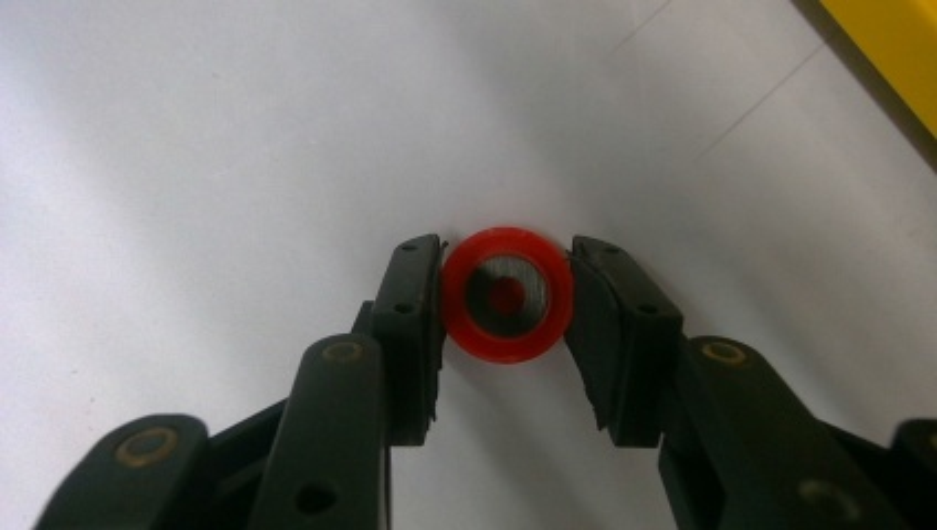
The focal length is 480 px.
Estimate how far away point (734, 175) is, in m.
0.109
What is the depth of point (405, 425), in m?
0.077
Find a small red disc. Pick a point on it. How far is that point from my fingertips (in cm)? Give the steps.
Where the fingertips would meet: pixel (505, 292), depth ≈ 11.2 cm
Small red disc: pixel (504, 270), depth ≈ 8.8 cm
Forward = object depth - fingertip depth = 8.8 - 11.2 = -2.4 cm
Right of the fingertips ≈ -0.2 cm
Down from the fingertips ≈ -0.5 cm
Total distance = √(forward² + right² + down²) = √((-2.4)² + (-0.2)² + (-0.5)²) = 2.5 cm
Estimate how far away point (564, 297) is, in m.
0.089
